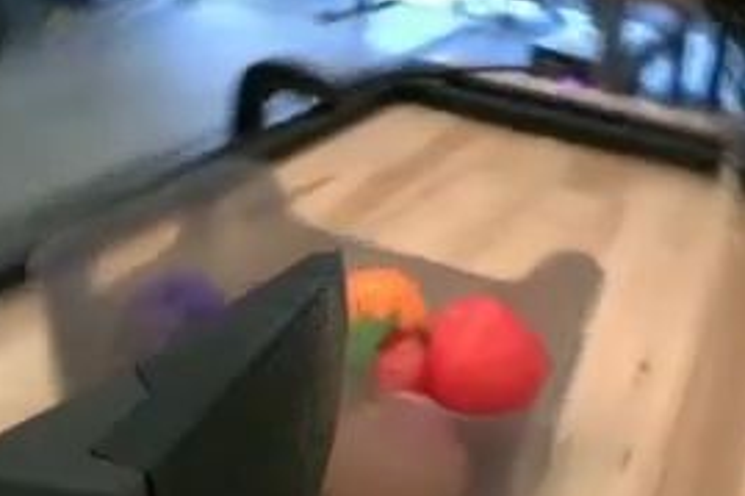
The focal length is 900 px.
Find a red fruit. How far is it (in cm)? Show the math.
Location: (488, 356)
Edges: (430, 354), (546, 354)
Apparent span = 546 - 430 = 116 px
True span: about 4.6 cm
Distance = focal length * true span / apparent span = 900 * 4.6 / 116 = 35.7 cm
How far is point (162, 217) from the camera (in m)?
0.400
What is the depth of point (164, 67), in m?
3.866
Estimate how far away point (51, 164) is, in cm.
279.9
